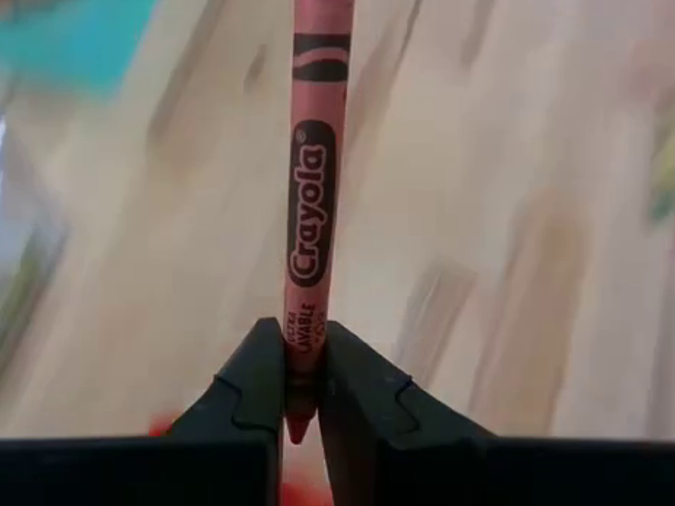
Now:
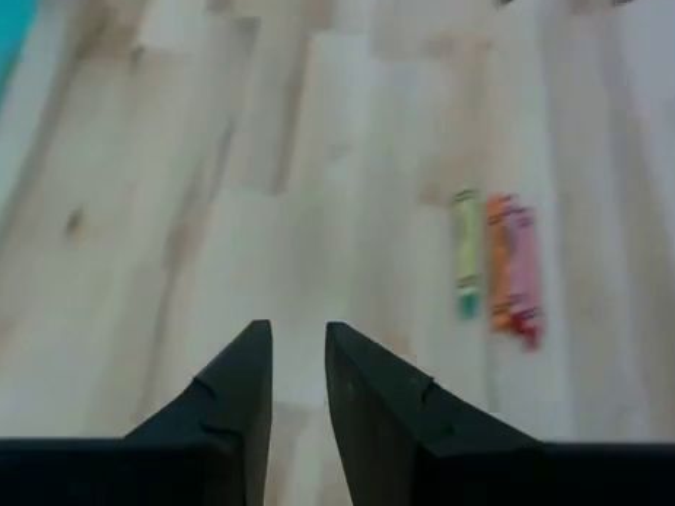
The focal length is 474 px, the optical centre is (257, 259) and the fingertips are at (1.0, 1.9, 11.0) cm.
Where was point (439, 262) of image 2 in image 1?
[635, 150]
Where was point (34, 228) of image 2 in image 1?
[216, 70]
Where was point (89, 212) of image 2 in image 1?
[270, 62]
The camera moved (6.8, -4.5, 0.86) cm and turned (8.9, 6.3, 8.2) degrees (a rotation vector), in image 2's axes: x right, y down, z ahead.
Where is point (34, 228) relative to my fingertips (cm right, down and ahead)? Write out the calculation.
Match in image 1: (216, 70)
Lens distortion: small
With the camera's turn undone = (216, 70) rotated by (-8.9, -6.3, -8.2) degrees = (145, 159)
Shift in x = 145 - 34 = 111 px
Pixels from centre = 145 - 257 = -112 px
Depth = (focal length × move right - pixels from centre × move ahead) / shift = (474 × 6.8 - (-112) × 0.86) / 111 = (3223.2 - (-96.32)) / 111 = 3319.52 / 111 = 29.9 cm
Right of the camera = (x - centre x) × depth / focal length = (34 - 257) × 29.9 / 474 = -14.1 cm
Down from the camera = (y - centre y) × depth / focal length = (228 - 259) × 29.9 / 474 = -2.0 cm
From the fingertips = (right, down, depth) - fingertips = (-14.1, -2.0, 29.9) - (1.0, 1.9, 11.0) = (-15.1, -3.9, 18.9) cm
Between the fingers? no
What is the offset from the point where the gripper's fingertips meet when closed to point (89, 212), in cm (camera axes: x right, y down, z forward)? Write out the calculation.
Match in image 1: (270, 62)
Lens distortion: small
With the camera's turn undone = (270, 62) rotated by (-8.9, -6.3, -8.2) degrees = (197, 146)
Shift in x = 197 - 89 = 108 px
Pixels from centre = 197 - 257 = -60 px
Depth = (focal length × move right - pixels from centre × move ahead) / shift = (474 × 6.8 - (-60) × 0.86) / 108 = (3223.2 - (-51.6)) / 108 = 3274.8 / 108 = 30.3 cm
Right of the camera = (x - centre x) × depth / focal length = (89 - 257) × 30.3 / 474 = -10.7 cm
Down from the camera = (y - centre y) × depth / focal length = (212 - 259) × 30.3 / 474 = -3.0 cm
From the fingertips = (right, down, depth) - fingertips = (-10.7, -3.0, 30.3) - (1.0, 1.9, 11.0) = (-11.7, -4.9, 19.3) cm
Between the fingers? no
